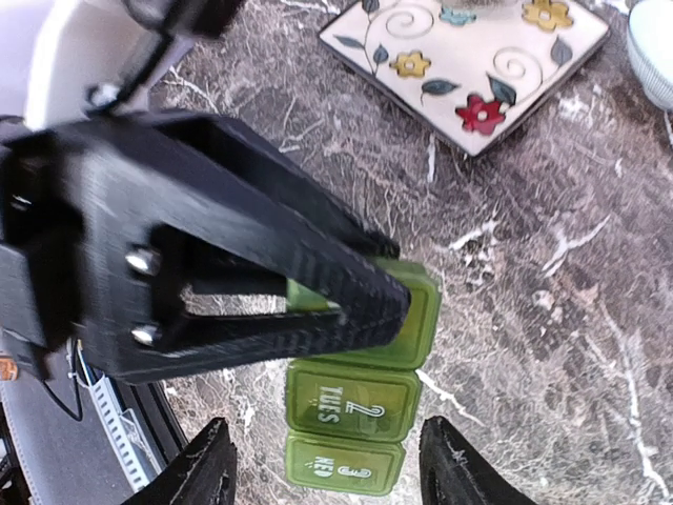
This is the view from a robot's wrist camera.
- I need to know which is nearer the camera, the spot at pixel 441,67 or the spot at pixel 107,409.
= spot at pixel 441,67
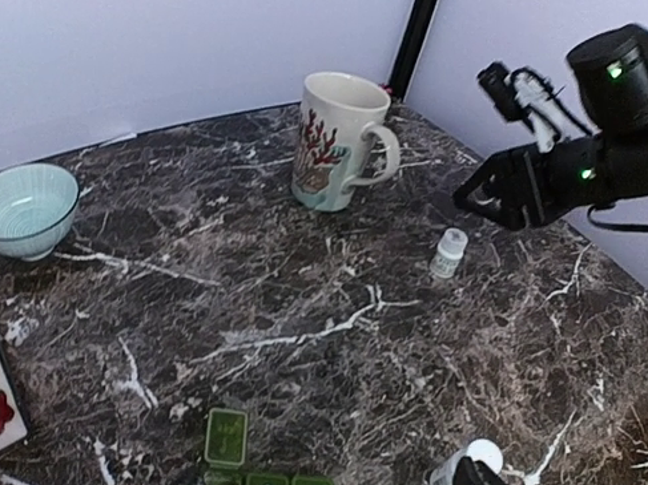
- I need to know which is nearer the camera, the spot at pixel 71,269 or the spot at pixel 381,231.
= spot at pixel 71,269
